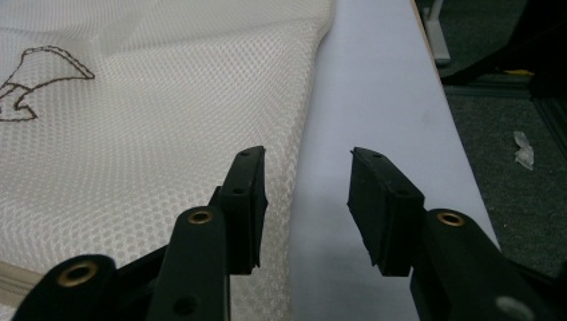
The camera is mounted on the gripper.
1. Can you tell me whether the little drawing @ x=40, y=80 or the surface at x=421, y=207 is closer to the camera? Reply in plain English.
Between the little drawing @ x=40, y=80 and the surface at x=421, y=207, the one more in the foreground is the surface at x=421, y=207.
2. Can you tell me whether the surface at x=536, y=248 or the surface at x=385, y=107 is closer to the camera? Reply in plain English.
Between the surface at x=536, y=248 and the surface at x=385, y=107, the one more in the foreground is the surface at x=385, y=107.
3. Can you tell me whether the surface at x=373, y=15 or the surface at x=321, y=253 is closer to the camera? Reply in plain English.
Between the surface at x=373, y=15 and the surface at x=321, y=253, the one more in the foreground is the surface at x=321, y=253.
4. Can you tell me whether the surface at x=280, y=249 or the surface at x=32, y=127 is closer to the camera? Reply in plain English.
Between the surface at x=280, y=249 and the surface at x=32, y=127, the one more in the foreground is the surface at x=280, y=249.
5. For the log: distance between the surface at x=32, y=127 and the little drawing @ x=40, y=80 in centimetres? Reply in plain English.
The 3D distance between the surface at x=32, y=127 and the little drawing @ x=40, y=80 comes to 3.9 centimetres.
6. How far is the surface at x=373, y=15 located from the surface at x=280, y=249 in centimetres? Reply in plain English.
A straight line from the surface at x=373, y=15 to the surface at x=280, y=249 would be 21.5 centimetres long.
